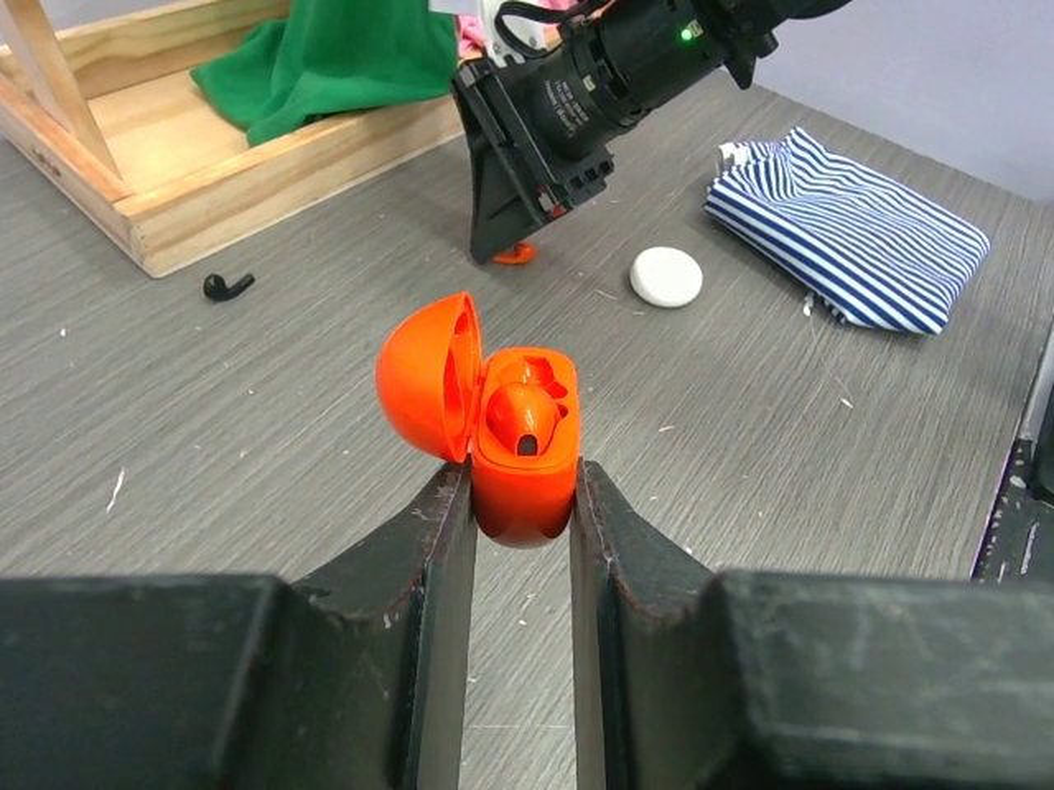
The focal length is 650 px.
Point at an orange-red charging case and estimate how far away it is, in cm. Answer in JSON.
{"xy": [506, 410], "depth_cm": 12.0}
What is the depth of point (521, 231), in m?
0.406
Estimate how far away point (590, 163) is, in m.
0.385
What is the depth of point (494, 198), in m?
0.403
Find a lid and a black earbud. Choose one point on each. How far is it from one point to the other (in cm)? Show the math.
Lid: pixel (430, 362), depth ≈ 11.4 cm
Black earbud: pixel (218, 288), depth ≈ 39.9 cm
Offset across the image ≈ 18.6 cm
Depth offset = 39.9 − 11.4 = 28.5 cm
Distance = √(offset across the image² + depth offset²) = √(18.6² + 28.5²) = 34.0 cm
